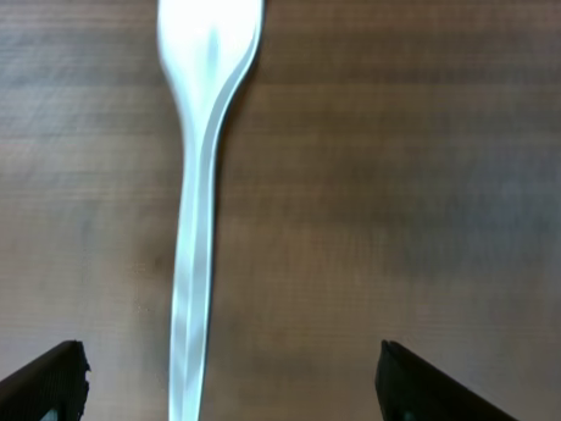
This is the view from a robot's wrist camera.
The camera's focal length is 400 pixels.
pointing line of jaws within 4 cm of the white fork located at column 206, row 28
Nope

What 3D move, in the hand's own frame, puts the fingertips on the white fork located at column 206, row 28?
Left 0.6 cm, up 7.2 cm, forward 4.5 cm

